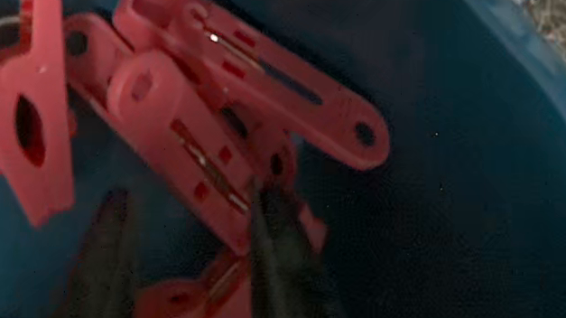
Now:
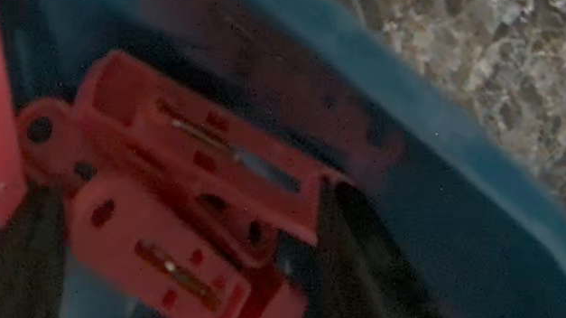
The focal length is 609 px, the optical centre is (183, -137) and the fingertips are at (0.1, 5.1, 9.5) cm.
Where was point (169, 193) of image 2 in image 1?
[201, 88]
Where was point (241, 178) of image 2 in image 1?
[267, 87]
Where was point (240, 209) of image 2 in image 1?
[262, 124]
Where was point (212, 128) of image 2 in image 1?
[239, 42]
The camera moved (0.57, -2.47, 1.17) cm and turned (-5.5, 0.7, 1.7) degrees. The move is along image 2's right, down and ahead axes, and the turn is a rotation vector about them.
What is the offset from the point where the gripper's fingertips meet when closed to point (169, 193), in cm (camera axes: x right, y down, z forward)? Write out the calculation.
Match in image 1: (201, 88)
Lens distortion: small
With the camera's turn undone = (201, 88) rotated by (5.5, -0.7, -1.7) degrees = (199, 23)
Shift in y = 23 - 193 = -170 px
Pixels from centre = 23 - (-137) = 160 px
Depth = (focal length * move down - pixels from centre * move ahead) / shift = (609 * (-2.47) - 160 * 1.17) / (-170) = (-1504.23 - 187.2) / (-170) = -1691.43 / (-170) = 9.9 cm
Right of the camera ≈ -0.2 cm
Down from the camera ≈ 5.0 cm
From the fingertips = (right, down, depth) - fingertips = (-0.2, 5.0, 9.9) - (0.1, 5.1, 9.5) = (-0.3, -0.1, 0.4) cm
Between the fingers? yes
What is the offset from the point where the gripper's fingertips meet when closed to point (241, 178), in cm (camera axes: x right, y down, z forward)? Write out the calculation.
Match in image 1: (267, 87)
Lens distortion: small
With the camera's turn undone = (267, 87) rotated by (5.5, -0.7, -1.7) degrees = (263, 20)
Shift in y = 20 - 178 = -158 px
Pixels from centre = 20 - (-137) = 157 px
Depth = (focal length * move down - pixels from centre * move ahead) / shift = (609 * (-2.47) - 157 * 1.17) / (-158) = (-1504.23 - 183.69) / (-158) = -1687.92 / (-158) = 10.7 cm
Right of the camera ≈ 1.0 cm
Down from the camera ≈ 5.1 cm
From the fingertips = (right, down, depth) - fingertips = (1.0, 5.1, 10.7) - (0.1, 5.1, 9.5) = (0.9, 0.0, 1.2) cm
Between the fingers? maybe
